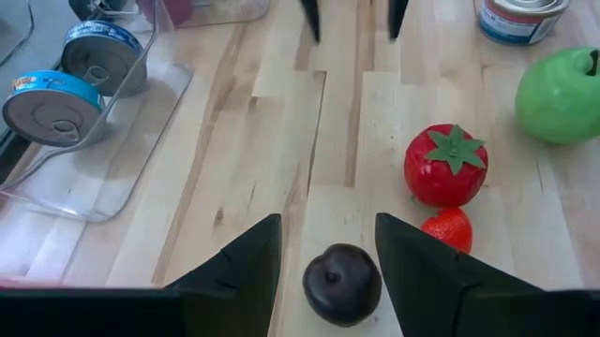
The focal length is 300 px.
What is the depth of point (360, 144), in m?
0.32
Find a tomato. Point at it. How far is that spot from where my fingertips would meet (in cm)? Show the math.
Where the fingertips would meet: pixel (330, 224), depth: about 11.0 cm
Tomato: pixel (446, 155), depth: about 23.1 cm
Forward = object depth - fingertip depth = 23.1 - 11.0 = 12.1 cm
Right of the fingertips: about 10.0 cm
Down from the fingertips: about -3.1 cm
Total distance = sqrt(forward^2 + right^2 + down^2) = sqrt(12.1^2 + 10.0^2 + (-3.1)^2) = 16.0 cm
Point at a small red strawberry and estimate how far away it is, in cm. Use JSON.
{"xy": [448, 227], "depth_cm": 23.4}
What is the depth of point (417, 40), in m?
0.38
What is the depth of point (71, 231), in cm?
31.0
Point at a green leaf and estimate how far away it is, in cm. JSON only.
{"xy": [438, 137], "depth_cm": 24.0}
